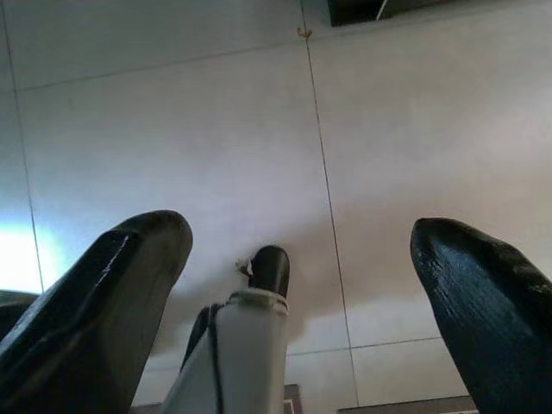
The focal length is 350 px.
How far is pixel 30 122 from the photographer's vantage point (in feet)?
2.31

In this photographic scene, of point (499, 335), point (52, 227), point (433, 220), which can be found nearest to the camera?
point (499, 335)

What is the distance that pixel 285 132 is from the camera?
642 mm

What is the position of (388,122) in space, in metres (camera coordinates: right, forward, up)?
(0.202, 0.624, 0.144)

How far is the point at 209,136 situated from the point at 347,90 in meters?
0.27

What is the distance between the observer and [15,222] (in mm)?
716

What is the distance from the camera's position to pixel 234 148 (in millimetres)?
653

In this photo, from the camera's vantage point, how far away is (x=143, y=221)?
0.08m

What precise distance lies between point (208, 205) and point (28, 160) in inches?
15.27

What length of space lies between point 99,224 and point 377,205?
0.54 meters

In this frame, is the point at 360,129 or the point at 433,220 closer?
the point at 433,220

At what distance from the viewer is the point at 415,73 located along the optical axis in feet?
2.02

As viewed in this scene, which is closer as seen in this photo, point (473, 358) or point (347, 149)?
point (473, 358)

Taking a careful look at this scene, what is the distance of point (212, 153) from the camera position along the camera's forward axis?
0.66m

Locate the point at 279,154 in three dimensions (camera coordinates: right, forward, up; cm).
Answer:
(0.7, 64.5, 8.9)

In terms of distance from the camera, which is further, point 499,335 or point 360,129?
point 360,129

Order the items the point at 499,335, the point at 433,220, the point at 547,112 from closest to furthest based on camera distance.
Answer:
the point at 499,335 → the point at 433,220 → the point at 547,112

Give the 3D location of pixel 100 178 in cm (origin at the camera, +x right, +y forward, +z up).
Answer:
(-34.4, 68.5, 4.9)

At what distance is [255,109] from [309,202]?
0.646 ft

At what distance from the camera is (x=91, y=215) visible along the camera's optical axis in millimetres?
689

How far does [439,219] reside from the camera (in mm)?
92

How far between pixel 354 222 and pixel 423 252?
55.5 centimetres

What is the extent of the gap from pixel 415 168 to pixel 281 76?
0.964ft
